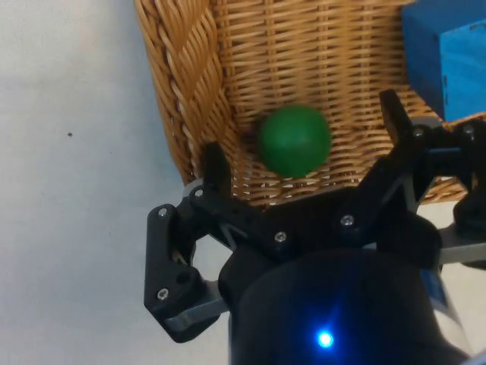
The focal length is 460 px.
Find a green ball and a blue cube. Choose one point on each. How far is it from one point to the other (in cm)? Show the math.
Green ball: at (294, 141), depth ≈ 26.2 cm
Blue cube: at (448, 58), depth ≈ 22.2 cm
Gap in the image plane ≈ 7.7 cm
Depth gap = 26.2 - 22.2 = 4.0 cm
Straight-line distance = √(gap in the image plane² + depth gap²) = √(7.7² + 4.0²) = 8.7 cm
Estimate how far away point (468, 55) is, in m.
0.221
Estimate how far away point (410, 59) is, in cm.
26.2
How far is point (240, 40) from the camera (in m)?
0.261
